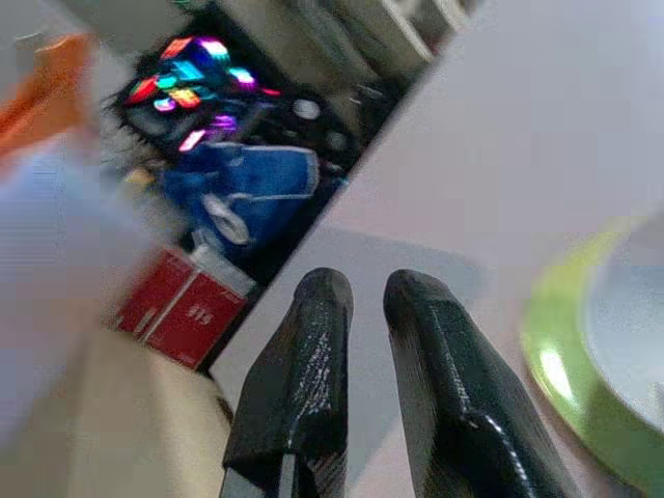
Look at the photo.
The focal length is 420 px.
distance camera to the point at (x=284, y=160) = 0.837 m
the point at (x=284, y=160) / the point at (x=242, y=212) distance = 0.140 m
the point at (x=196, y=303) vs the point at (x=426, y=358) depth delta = 0.644 m
